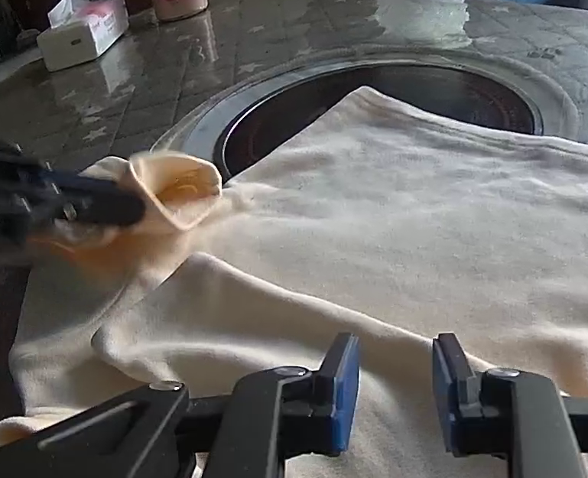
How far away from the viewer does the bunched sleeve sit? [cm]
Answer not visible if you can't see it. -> 29.2
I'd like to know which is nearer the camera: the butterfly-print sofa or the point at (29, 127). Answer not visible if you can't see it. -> not visible
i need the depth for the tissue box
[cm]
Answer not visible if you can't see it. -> 67.2
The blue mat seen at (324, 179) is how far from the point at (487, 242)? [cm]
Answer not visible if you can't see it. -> not visible
